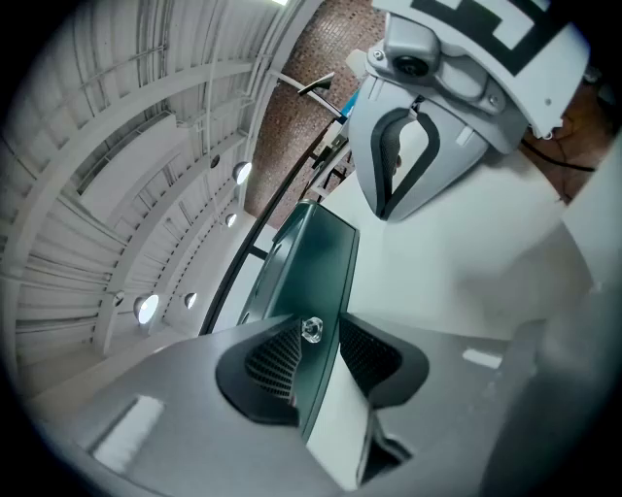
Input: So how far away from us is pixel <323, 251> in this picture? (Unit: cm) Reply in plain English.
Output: The distance from the camera to pixel <323, 251> is 15.5 centimetres.
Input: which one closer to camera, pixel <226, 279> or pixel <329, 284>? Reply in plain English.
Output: Looking at pixel <226, 279> and pixel <329, 284>, what sits nearer the lens is pixel <329, 284>.
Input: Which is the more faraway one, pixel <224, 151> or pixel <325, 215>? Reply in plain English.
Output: Between pixel <224, 151> and pixel <325, 215>, the more distant from the lens is pixel <224, 151>.
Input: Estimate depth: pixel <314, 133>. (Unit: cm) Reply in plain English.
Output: The distance between the lens and pixel <314, 133> is 253.9 centimetres.
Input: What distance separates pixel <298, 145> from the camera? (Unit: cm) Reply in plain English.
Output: The distance between the lens and pixel <298, 145> is 277.5 centimetres.
